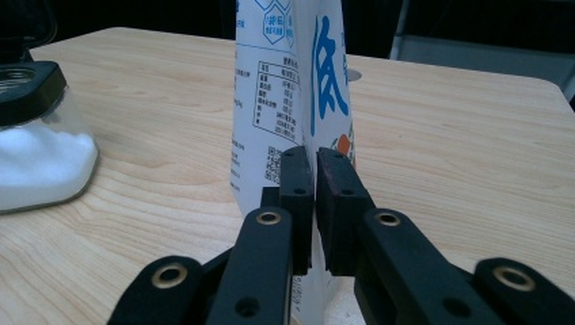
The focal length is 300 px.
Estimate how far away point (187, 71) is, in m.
0.419
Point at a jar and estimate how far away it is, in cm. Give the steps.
Position in the image: (49, 149)
Endpoints: (49, 61), (49, 203)
Size in pixels = 203 - 61 = 142 px
Physical size ~ 10.1 cm
Distance = focal length * physical size / size in pixels = 300 * 10.1 / 142 = 21.3 cm
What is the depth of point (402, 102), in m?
0.329
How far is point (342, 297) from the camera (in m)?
0.153
